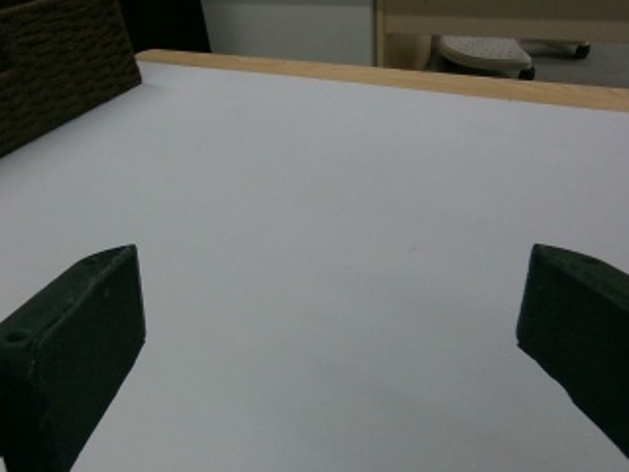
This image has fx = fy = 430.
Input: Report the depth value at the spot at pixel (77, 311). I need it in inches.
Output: It's about 2.7in away.
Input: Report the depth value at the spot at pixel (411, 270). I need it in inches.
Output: It's about 10.1in away.
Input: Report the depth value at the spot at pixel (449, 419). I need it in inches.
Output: It's about 7.5in away.
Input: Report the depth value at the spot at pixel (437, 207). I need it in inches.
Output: It's about 11.7in away.
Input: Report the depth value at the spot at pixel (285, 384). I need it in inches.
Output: It's about 8.2in away.
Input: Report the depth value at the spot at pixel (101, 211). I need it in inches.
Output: It's about 13.3in away.
